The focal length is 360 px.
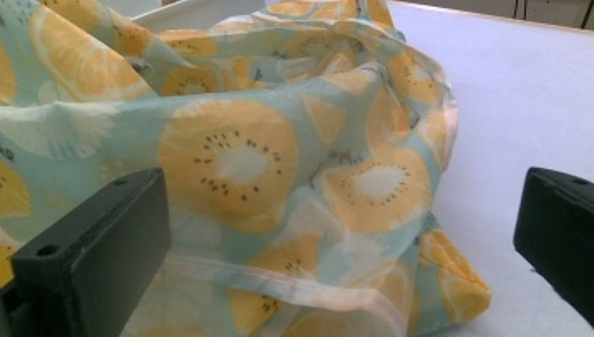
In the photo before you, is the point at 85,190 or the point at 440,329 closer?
the point at 85,190

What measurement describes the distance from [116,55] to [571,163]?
0.273 metres

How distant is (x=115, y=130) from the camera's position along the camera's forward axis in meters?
0.096

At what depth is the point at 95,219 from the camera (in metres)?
0.066

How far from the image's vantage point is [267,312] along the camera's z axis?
122 mm

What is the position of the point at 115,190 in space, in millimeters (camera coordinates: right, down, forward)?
(-38, 4, 77)

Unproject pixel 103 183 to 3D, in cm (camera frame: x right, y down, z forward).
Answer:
(-4.7, 0.4, 8.8)

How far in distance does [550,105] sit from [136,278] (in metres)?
0.325

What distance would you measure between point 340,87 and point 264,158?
0.207 feet

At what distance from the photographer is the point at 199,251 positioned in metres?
0.117

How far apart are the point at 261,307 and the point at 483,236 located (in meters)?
0.147

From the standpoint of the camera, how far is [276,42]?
0.840ft

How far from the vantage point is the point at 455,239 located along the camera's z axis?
0.683 ft

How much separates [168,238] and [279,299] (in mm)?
49

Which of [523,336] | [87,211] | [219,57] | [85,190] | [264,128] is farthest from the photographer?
[219,57]

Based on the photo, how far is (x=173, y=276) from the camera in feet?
0.371

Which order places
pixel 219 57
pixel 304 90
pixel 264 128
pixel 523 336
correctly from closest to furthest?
pixel 264 128 < pixel 304 90 < pixel 523 336 < pixel 219 57

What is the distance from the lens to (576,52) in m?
0.336

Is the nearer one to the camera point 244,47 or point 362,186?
point 362,186

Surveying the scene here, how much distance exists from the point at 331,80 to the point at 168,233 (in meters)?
0.098

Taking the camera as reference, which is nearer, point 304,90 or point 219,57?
point 304,90

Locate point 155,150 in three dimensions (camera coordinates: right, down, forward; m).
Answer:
(-0.038, -0.005, 0.099)

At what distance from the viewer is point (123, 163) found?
0.088 metres
